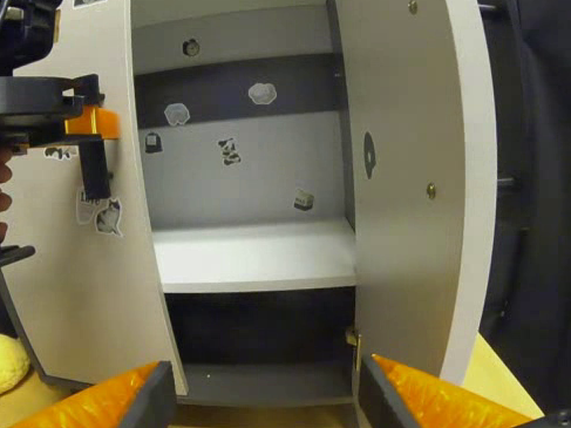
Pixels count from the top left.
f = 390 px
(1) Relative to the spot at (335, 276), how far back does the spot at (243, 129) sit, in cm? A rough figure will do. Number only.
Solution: 21
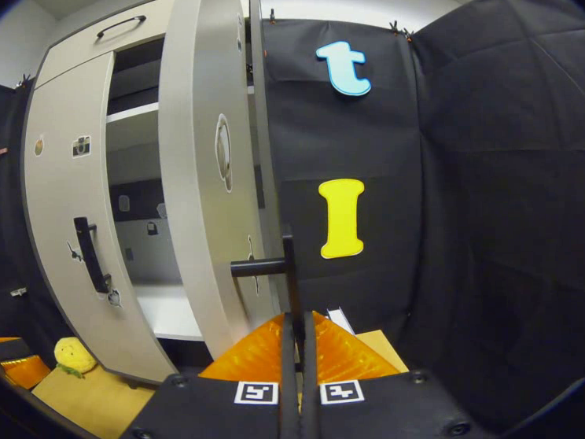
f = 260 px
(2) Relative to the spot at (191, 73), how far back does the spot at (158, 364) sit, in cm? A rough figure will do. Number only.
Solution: 31
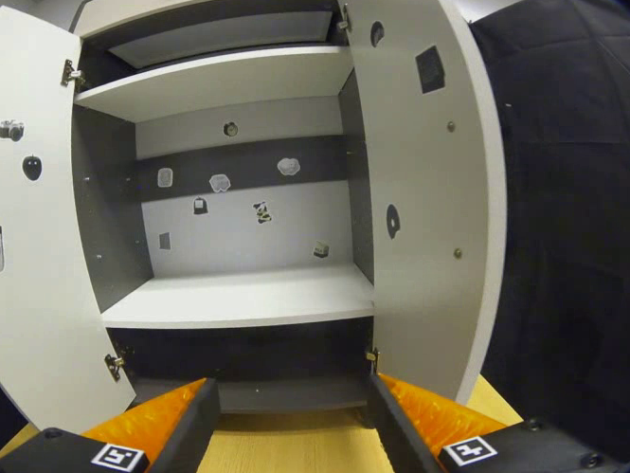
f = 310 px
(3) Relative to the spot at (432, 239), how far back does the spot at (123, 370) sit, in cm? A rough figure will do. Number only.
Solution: 20
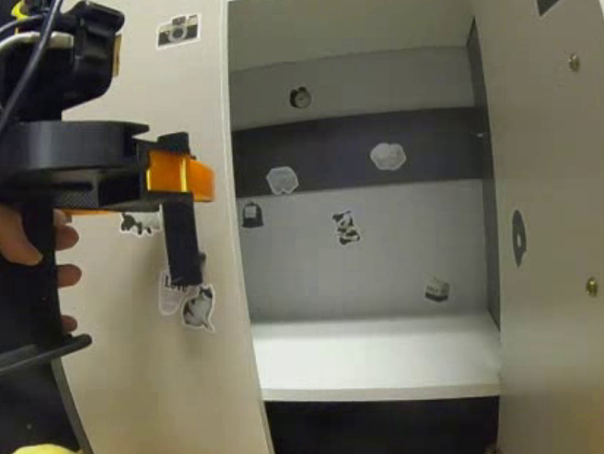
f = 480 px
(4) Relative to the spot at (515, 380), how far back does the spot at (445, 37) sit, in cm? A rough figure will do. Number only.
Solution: 27
